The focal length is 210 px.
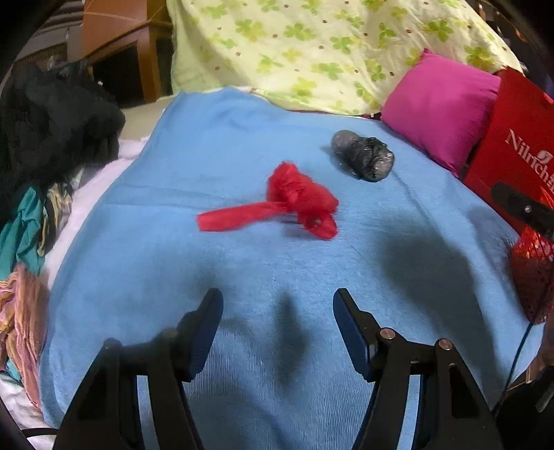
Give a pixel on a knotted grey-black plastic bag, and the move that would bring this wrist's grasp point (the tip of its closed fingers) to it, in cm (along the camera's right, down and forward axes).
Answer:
(364, 155), offset (13.0, -15.6, 14.9)

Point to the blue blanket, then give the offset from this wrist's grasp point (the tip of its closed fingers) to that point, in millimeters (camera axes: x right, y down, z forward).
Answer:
[242,277], offset (-31, 1, 59)

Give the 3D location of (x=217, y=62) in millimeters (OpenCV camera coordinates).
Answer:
(-244, -732, 640)

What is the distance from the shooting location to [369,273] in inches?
7.48

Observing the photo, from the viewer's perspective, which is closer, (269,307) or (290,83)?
(269,307)

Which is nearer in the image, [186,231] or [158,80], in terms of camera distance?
[186,231]

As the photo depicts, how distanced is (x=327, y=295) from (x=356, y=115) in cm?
75.8

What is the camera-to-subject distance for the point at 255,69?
585mm

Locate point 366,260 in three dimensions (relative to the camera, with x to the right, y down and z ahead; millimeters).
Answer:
(91, 23, 200)

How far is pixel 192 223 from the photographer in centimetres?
23.5

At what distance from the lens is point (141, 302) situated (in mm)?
166

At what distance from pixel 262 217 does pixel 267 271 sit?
65 mm

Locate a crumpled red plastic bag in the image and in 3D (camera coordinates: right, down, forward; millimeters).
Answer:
[297, 204], at (21, -33, 210)

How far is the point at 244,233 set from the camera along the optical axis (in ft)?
0.745

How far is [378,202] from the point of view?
0.260 m

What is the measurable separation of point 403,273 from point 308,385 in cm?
14.2

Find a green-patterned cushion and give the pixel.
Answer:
[329, 48]

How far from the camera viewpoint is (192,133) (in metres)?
0.424

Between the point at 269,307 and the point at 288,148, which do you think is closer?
the point at 269,307

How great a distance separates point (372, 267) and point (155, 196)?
29.5 centimetres

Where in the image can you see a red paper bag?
(519, 148)

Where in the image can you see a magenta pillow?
[440,107]

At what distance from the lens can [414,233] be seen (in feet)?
0.732
